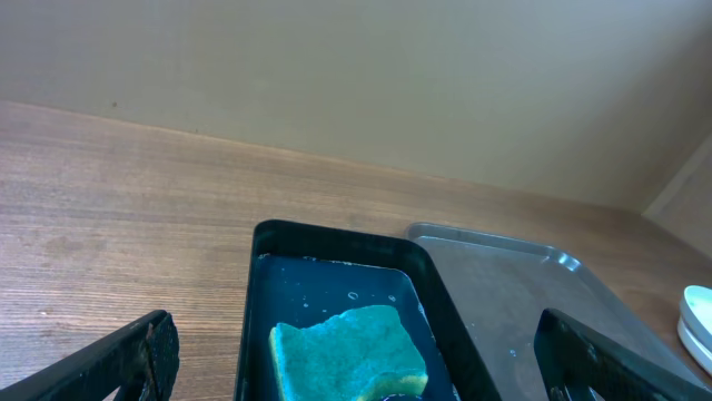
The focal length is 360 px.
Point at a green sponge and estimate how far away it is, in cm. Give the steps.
Pixel: (347, 360)
Edges: (273, 366), (415, 348)
Apparent span = √((415 − 273)² + (366 − 348)²) = 143 px
Actual span ≈ 10.9 cm
Distance = focal length × actual span ÷ apparent span = 360 × 10.9 ÷ 143 = 27.4 cm
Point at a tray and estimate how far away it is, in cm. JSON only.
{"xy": [510, 277], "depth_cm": 47.3}
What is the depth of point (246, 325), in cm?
28.5
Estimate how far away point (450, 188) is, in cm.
67.9
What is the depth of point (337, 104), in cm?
59.2
